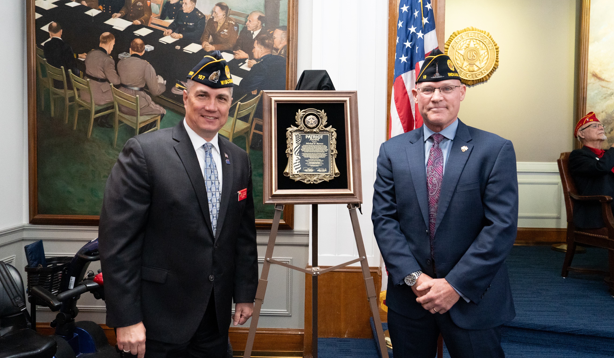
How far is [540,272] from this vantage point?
4.25 meters

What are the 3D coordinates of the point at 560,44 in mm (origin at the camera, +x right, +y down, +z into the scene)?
(3700, -1959, 5684)

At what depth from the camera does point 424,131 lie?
1.79 m

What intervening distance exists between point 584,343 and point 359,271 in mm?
1717

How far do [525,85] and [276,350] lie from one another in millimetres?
5204

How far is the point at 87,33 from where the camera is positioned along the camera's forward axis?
294 cm

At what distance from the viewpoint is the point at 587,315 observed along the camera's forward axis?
3044 millimetres

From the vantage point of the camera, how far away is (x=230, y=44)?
2930 mm

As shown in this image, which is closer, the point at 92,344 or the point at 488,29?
the point at 92,344

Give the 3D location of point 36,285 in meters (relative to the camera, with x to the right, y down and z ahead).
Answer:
(-1.60, 0.63, 2.27)

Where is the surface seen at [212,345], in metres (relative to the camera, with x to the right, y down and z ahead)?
(-0.40, 0.71, 1.65)

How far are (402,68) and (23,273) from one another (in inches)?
126

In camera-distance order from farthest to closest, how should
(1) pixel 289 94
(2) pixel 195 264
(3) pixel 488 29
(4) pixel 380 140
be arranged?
1. (3) pixel 488 29
2. (4) pixel 380 140
3. (1) pixel 289 94
4. (2) pixel 195 264

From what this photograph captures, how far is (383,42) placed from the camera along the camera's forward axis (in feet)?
9.60

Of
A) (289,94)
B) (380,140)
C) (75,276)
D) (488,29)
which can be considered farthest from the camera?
(488,29)

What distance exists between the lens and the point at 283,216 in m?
3.00

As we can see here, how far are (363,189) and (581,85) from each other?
4531mm

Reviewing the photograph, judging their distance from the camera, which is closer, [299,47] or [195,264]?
[195,264]

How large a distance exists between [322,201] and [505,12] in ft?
17.8

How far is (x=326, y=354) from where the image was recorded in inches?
108

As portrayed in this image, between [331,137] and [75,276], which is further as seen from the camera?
[75,276]

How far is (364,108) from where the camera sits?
2908 millimetres

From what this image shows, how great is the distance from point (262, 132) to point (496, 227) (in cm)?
190
